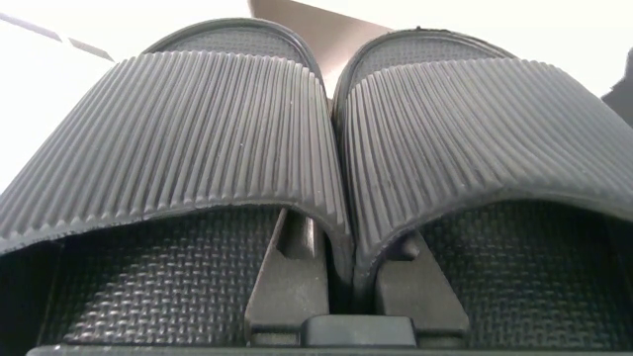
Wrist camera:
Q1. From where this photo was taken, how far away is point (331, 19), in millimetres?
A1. 570

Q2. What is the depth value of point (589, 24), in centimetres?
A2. 40.8

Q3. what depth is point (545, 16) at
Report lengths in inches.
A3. 16.8

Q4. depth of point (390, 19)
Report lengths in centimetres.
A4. 54.0

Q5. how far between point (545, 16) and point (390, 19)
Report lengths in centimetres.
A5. 21.9

